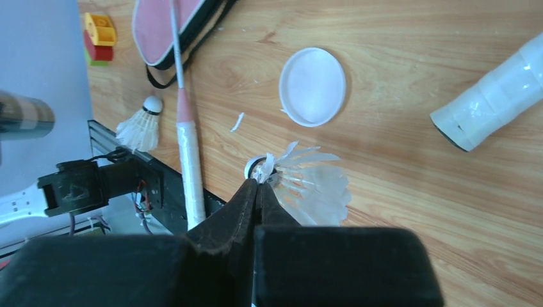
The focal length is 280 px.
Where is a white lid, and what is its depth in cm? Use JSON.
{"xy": [312, 81], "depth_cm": 23.8}
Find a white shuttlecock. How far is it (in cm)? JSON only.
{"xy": [310, 185], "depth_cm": 17.3}
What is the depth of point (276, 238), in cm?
3.3
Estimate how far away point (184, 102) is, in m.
0.351
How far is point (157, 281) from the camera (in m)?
0.030
